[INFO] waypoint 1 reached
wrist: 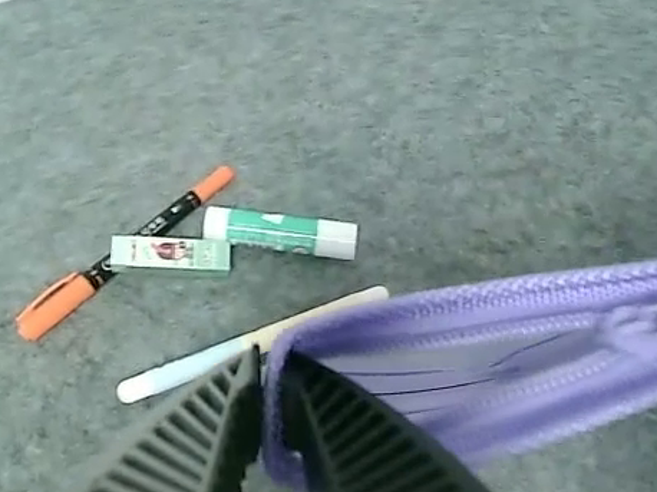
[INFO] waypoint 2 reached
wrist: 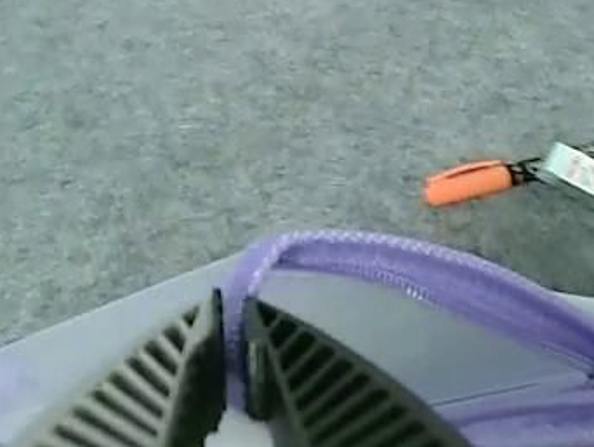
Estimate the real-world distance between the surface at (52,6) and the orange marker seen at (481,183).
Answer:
roughly 195 mm
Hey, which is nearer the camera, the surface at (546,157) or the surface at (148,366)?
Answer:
the surface at (148,366)
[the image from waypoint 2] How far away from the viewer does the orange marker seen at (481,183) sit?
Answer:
roughly 312 mm
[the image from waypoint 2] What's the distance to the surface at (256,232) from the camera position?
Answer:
roughly 314 mm
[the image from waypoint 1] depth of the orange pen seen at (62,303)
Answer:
roughly 255 mm
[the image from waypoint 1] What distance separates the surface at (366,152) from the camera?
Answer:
roughly 308 mm
